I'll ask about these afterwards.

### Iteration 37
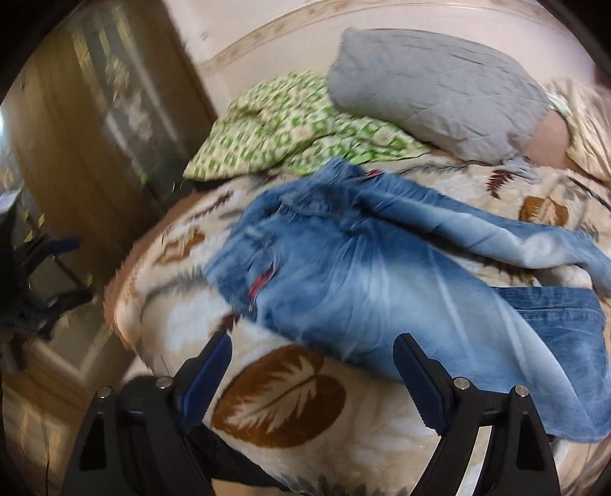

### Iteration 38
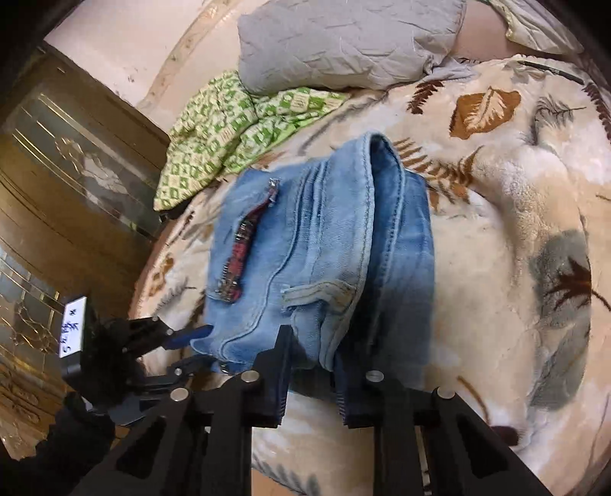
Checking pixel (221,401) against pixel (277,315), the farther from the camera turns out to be pixel (277,315).
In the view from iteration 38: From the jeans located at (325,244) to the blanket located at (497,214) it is 13.5 centimetres.
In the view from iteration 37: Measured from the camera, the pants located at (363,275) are 24.1 centimetres away.
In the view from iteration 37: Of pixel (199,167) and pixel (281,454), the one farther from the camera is pixel (199,167).
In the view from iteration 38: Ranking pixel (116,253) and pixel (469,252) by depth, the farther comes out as pixel (116,253).
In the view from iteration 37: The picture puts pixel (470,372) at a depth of 13.6 centimetres.
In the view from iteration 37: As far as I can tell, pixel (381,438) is 15.1 centimetres from the camera.
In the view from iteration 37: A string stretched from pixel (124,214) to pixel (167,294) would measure 77.3 centimetres.
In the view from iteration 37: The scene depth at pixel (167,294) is 35.4 centimetres.
